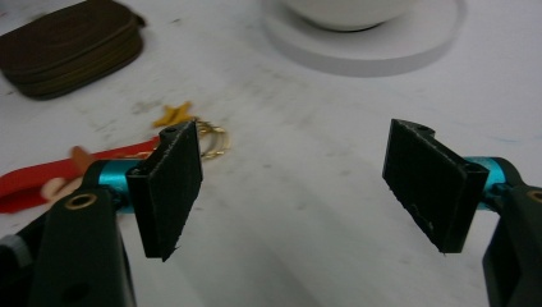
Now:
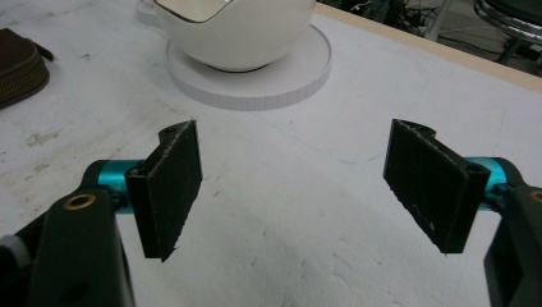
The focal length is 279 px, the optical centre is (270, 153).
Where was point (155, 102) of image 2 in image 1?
[256, 68]
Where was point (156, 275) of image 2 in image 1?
[288, 264]
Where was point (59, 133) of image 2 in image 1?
[162, 101]
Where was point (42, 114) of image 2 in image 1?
[143, 81]
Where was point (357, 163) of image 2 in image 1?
[519, 142]
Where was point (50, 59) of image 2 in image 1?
[143, 25]
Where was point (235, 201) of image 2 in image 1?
[367, 183]
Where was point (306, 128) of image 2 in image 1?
[440, 98]
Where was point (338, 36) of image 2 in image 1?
out of view
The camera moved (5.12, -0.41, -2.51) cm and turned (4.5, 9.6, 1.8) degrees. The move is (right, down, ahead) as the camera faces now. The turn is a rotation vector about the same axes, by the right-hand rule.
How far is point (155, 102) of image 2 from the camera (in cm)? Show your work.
In image 1: (256, 68)
Lens distortion: small
With the camera's turn undone = (256, 68) rotated by (-4.5, -9.6, -1.8) degrees = (207, 91)
Shift in x = 207 - 155 = 52 px
Pixels from centre = 207 - 270 = -63 px
Depth = (focal length * move right - pixels from centre * move ahead) / shift = (279 * 5.12 - (-63) * (-2.51)) / 52 = (1428.48 - 158.13) / 52 = 1270.35 / 52 = 24.4 cm
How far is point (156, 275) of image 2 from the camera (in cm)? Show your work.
In image 1: (288, 264)
Lens distortion: small
With the camera's turn undone = (288, 264) rotated by (-4.5, -9.6, -1.8) degrees = (245, 291)
Shift in x = 245 - 156 = 89 px
Pixels from centre = 245 - 270 = -25 px
Depth = (focal length * move right - pixels from centre * move ahead) / shift = (279 * 5.12 - (-25) * (-2.51)) / 89 = (1428.48 - 62.75) / 89 = 1365.73 / 89 = 15.3 cm
